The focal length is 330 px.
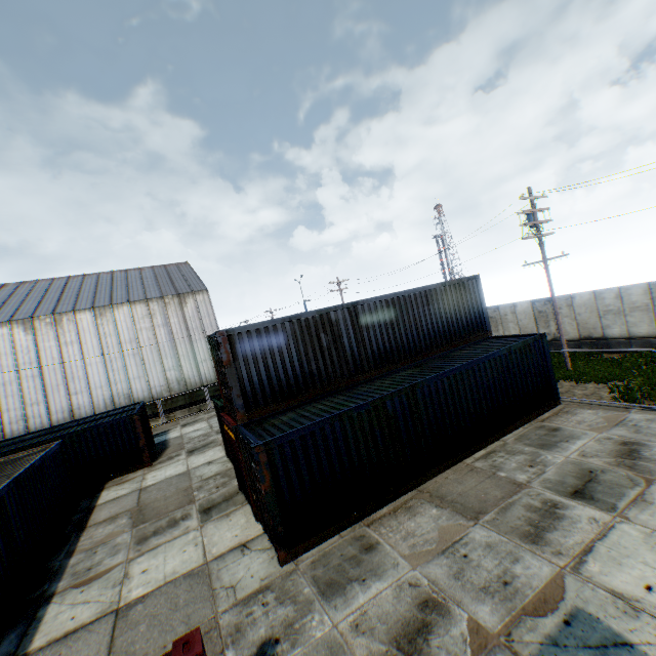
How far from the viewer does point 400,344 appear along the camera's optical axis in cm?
1326

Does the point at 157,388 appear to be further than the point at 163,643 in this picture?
Yes

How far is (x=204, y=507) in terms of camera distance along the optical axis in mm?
11758

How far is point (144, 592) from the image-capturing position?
8164mm

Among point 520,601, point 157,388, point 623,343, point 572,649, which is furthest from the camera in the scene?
point 157,388

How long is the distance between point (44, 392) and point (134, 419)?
1546 cm

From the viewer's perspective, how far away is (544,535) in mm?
7035

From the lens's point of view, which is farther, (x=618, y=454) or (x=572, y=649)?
(x=618, y=454)

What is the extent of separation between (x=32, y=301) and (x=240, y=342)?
32.7 metres

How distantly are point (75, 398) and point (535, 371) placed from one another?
32847mm

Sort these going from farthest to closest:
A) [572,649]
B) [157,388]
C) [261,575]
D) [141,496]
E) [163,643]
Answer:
[157,388] > [141,496] > [261,575] > [163,643] > [572,649]

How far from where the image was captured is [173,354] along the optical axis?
3119 centimetres

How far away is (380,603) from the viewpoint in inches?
250

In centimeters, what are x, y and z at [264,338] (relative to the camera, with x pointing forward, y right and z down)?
(1083, -208, 36)

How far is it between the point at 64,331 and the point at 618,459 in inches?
1440

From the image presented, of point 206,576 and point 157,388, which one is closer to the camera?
point 206,576

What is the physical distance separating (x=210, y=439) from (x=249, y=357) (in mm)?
12254

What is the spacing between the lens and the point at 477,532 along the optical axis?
298 inches

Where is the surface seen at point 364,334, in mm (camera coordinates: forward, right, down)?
(12539, 1391, 255)

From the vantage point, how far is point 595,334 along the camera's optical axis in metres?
19.5

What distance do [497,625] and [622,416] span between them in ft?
31.2

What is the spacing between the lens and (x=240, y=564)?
27.5ft

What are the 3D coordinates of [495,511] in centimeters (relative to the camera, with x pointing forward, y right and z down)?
(809, 414, 454)
